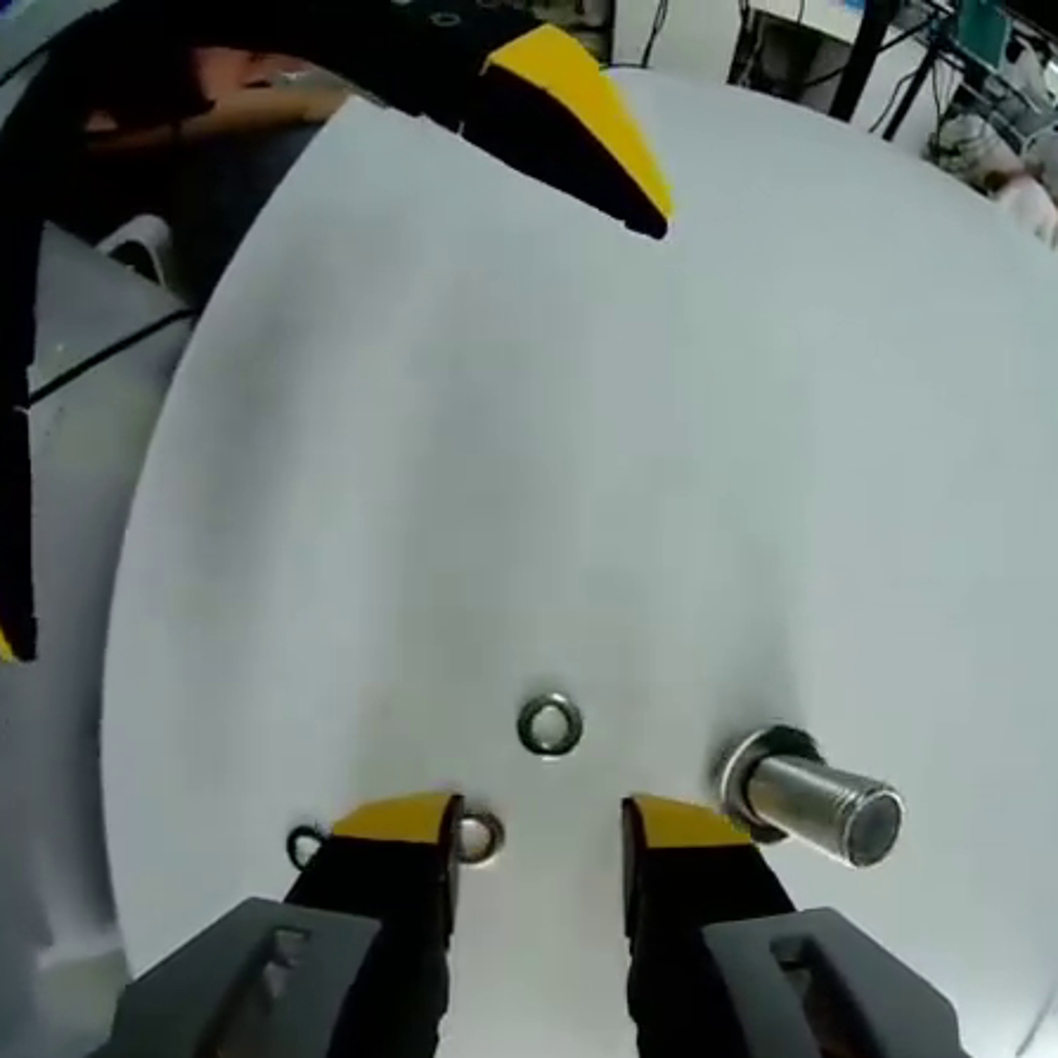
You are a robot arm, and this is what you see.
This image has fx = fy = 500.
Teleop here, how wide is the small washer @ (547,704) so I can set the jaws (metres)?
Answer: The small washer @ (547,704): about 0.019 metres.
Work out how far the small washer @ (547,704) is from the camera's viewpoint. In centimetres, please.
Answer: Its depth is about 14.5 centimetres.
